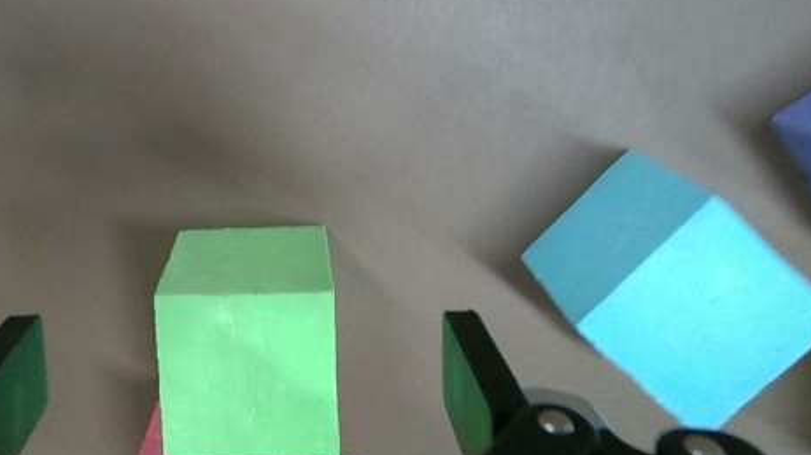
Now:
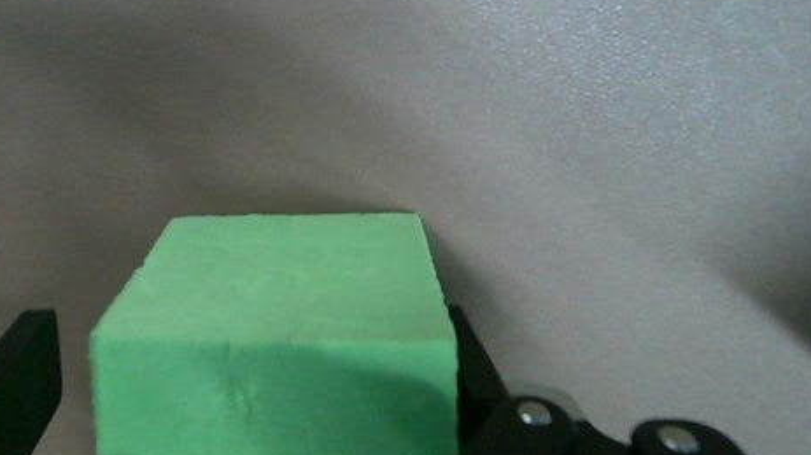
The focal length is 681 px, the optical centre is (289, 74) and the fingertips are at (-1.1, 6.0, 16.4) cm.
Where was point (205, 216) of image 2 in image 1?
[200, 229]
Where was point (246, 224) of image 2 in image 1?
[224, 234]
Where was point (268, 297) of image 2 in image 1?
[241, 274]
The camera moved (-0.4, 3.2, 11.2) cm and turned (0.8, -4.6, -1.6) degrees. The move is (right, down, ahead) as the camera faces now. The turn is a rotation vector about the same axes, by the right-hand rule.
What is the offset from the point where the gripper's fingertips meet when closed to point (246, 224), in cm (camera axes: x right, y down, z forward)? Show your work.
In image 1: (224, 234)
Lens distortion: too large to triangulate
Estimated depth ≈ 15.0 cm
Right of the camera = (x - centre x) × depth / focal length = (246 - 289) × 15.0 / 681 = -0.9 cm
Down from the camera = (y - centre y) × depth / focal length = (224 - 74) × 15.0 / 681 = 3.3 cm
Offset = (right, down, depth) - fingertips = (-0.9, 3.3, 15.0) - (-1.1, 6.0, 16.4) = (0.2, -2.7, -1.4) cm
Between the fingers? no
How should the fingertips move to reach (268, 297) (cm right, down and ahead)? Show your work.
In image 1: (241, 274)
Lens distortion: too large to triangulate
Estimated depth ≈ 11.5 cm
Right of the camera = (x - centre x) × depth / focal length = (268 - 289) × 11.5 / 681 = -0.4 cm
Down from the camera = (y - centre y) × depth / focal length = (297 - 74) × 11.5 / 681 = 3.8 cm
Offset = (right, down, depth) - fingertips = (-0.4, 3.8, 11.5) - (-1.1, 6.0, 16.4) = (0.7, -2.2, -4.9) cm
Between the fingers? no
